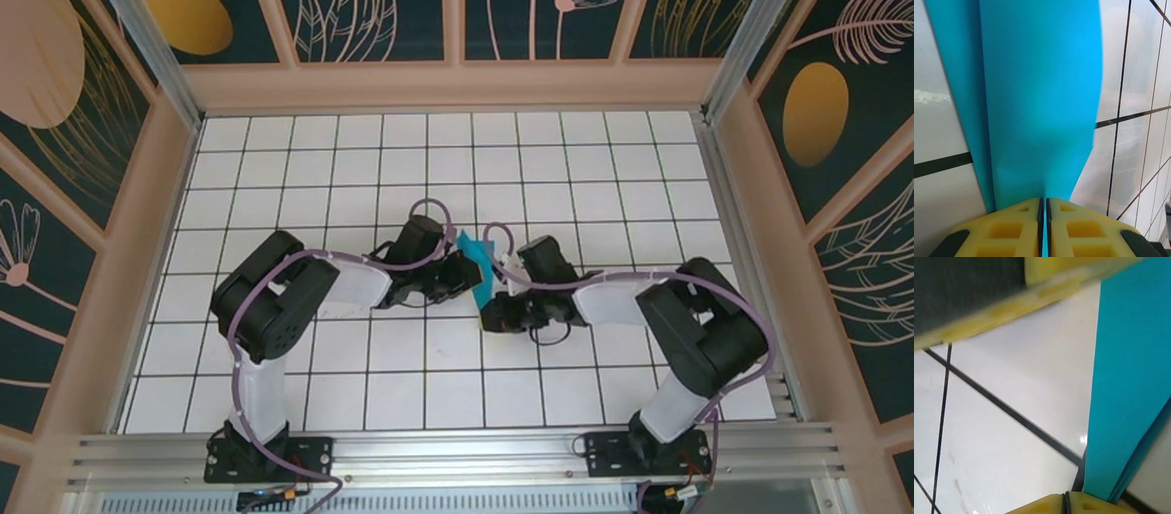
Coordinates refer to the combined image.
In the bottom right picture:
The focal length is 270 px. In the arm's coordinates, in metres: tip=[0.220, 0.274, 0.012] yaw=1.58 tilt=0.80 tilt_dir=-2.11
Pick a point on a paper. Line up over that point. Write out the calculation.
Paper: pixel (1149, 365)
Spot straight below the gripper: (1075, 503)
Gap right in the picture: about 0.029 m
Gap up in the picture: about 0.047 m
Picture right, in the arm's axes = (cos(yaw), sin(yaw)) = (cos(1.58), sin(1.58)) = (-0.009, 1.000)
Picture up, in the arm's axes = (-sin(yaw), cos(yaw)) = (-1.000, -0.009)
Move = gap right * picture right + gap up * picture up = 0.029 * (-0.009, 1.000) + 0.047 * (-1.000, -0.009) = (-0.047, 0.029) m
Goal = tip + move = (0.220, 0.274) + (-0.047, 0.029) = (0.173, 0.303) m
Length of the move = sqrt((-0.047)^2 + 0.029^2) = 0.055 m
Lined up already (within 0.02 m)? 0.055 >= 0.02, so no
